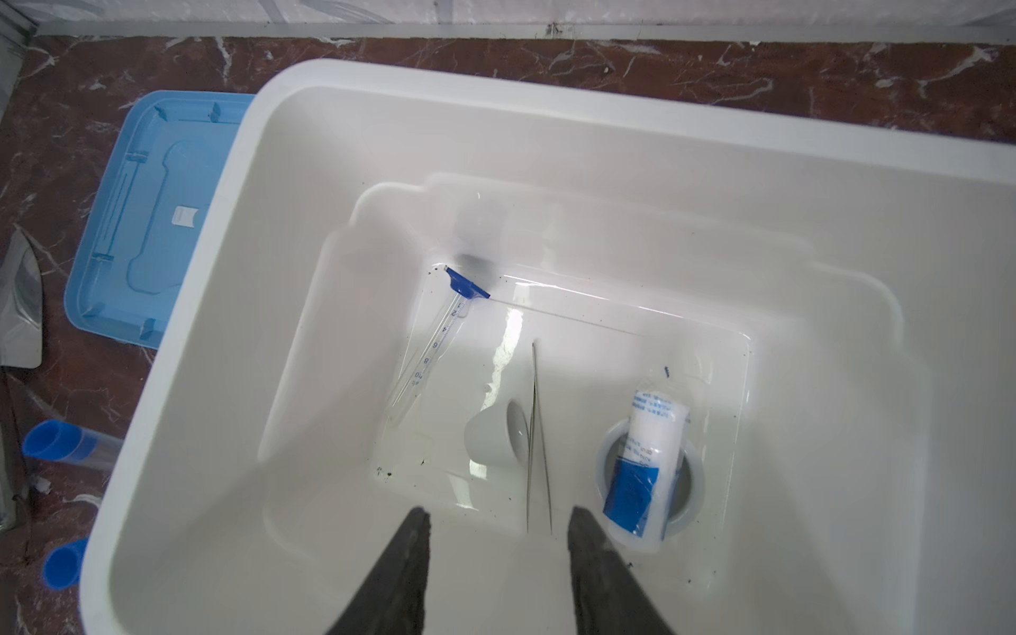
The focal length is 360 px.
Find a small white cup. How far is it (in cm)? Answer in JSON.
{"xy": [496, 440], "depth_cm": 24.9}
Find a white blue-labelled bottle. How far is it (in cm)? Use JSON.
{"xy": [644, 456], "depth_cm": 20.7}
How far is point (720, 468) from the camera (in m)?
0.26
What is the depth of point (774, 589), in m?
0.20
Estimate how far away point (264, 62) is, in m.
0.39
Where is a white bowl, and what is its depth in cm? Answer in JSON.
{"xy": [694, 466], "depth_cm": 22.9}
